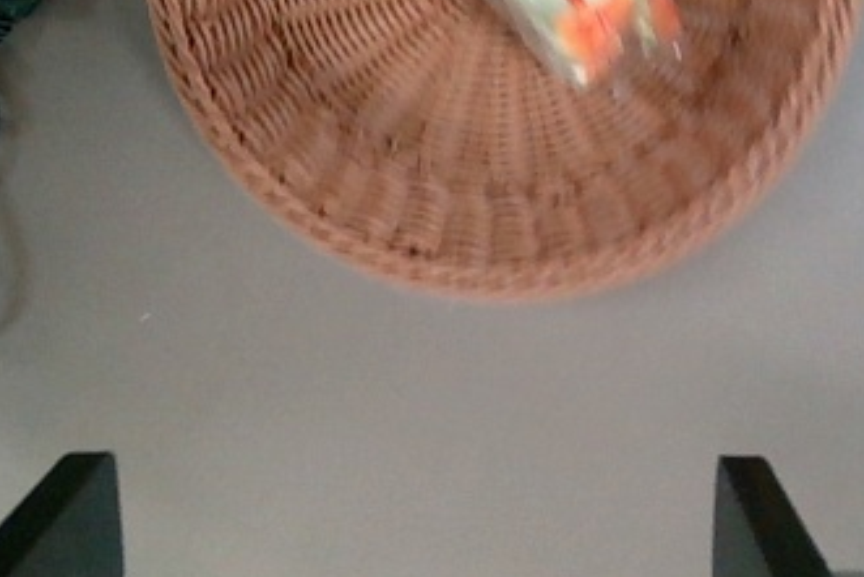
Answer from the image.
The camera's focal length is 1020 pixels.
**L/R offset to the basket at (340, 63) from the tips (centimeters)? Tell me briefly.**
Probably 6.0 cm to the left.

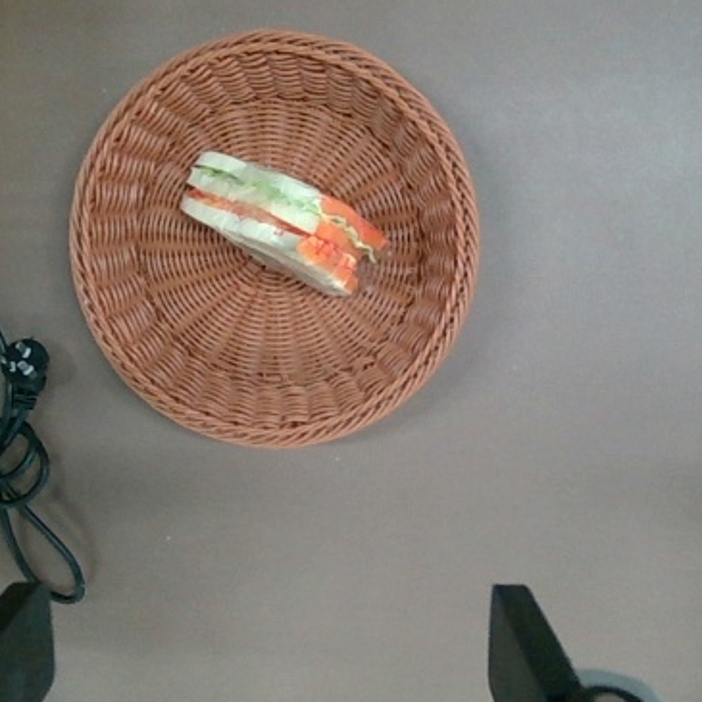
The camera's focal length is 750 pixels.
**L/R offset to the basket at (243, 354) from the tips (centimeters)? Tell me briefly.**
Probably 5.6 cm to the left.

